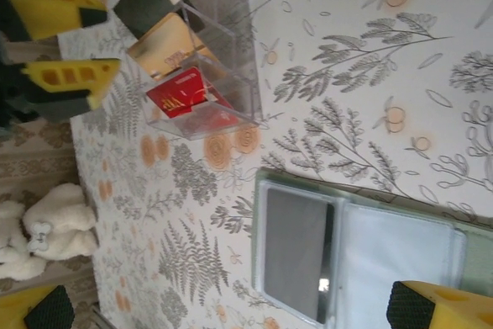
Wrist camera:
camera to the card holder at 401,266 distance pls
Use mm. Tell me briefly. Close to 178 mm.
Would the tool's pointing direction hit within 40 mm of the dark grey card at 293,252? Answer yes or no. No
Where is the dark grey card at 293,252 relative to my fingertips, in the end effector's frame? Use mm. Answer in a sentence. You'd move 47 mm right, 76 mm down and 116 mm forward.
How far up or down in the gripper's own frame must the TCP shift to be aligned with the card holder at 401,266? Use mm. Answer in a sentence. For the arm to point straight at the card holder at 401,266, its up/down shift in the gripper frame is 50 mm down.
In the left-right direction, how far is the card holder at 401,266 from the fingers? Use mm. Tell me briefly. About 95 mm right, I think.
